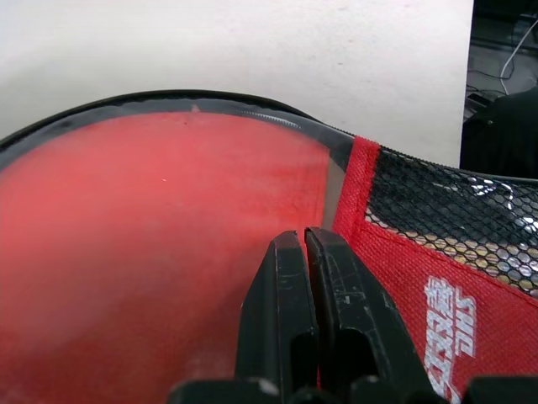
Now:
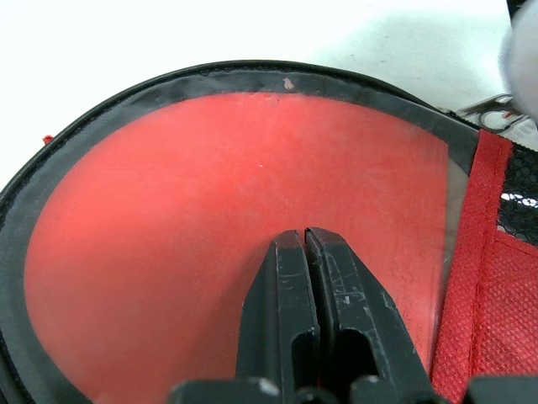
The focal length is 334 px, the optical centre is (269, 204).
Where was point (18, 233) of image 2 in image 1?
out of view
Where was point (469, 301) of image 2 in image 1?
hidden
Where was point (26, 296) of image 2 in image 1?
out of view
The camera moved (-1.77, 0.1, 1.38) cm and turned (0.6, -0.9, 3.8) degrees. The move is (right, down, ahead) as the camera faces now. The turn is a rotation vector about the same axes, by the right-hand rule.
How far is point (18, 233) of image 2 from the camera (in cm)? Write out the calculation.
In image 1: out of view, so can't triangulate
Estimated depth ≈ 10.5 cm
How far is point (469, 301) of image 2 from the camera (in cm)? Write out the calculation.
In image 1: hidden, so can't triangulate
Estimated depth ≈ 9.2 cm
